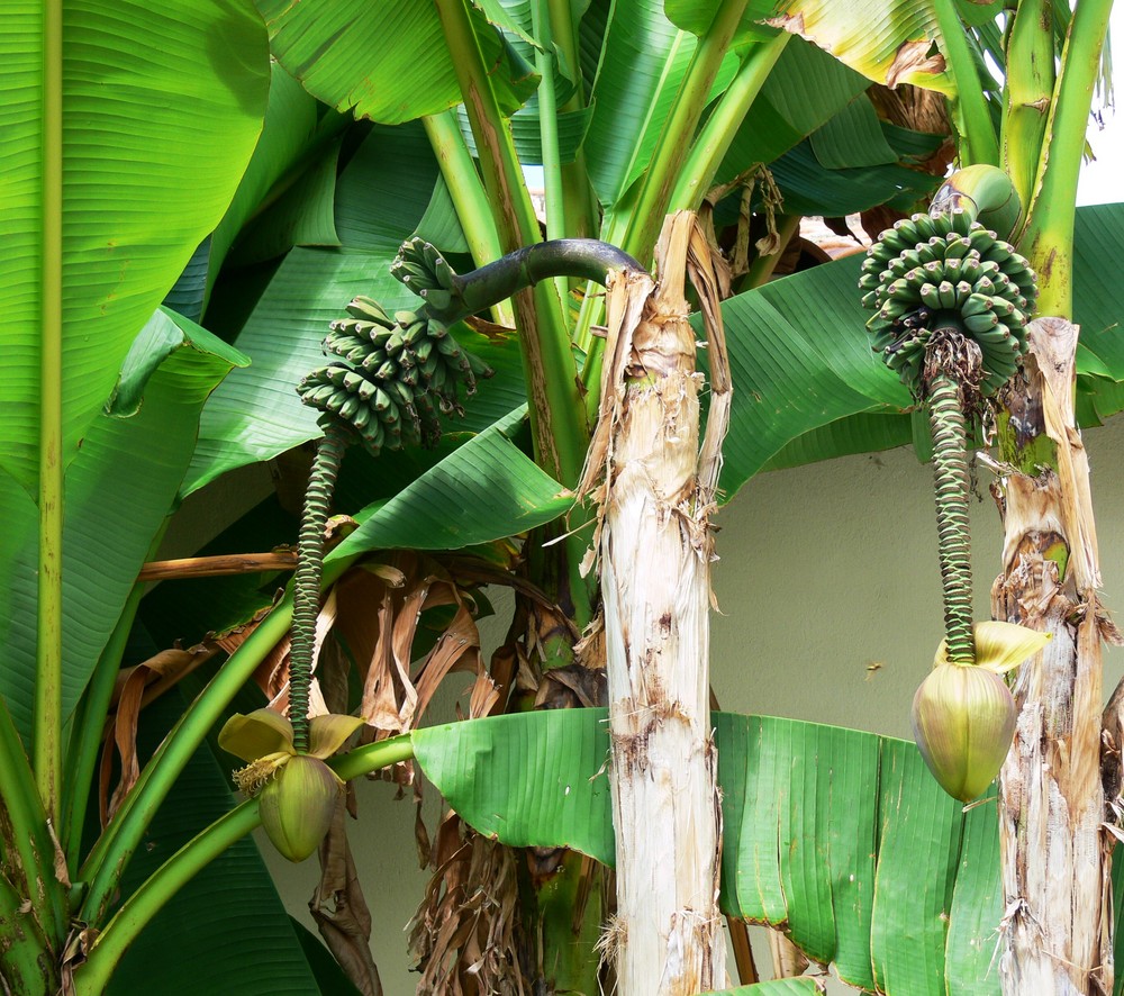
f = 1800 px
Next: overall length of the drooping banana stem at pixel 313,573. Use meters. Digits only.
0.51
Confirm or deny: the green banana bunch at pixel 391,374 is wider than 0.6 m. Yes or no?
No
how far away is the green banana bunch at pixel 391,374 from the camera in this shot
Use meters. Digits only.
2.98
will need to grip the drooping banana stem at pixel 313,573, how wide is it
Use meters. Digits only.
0.04
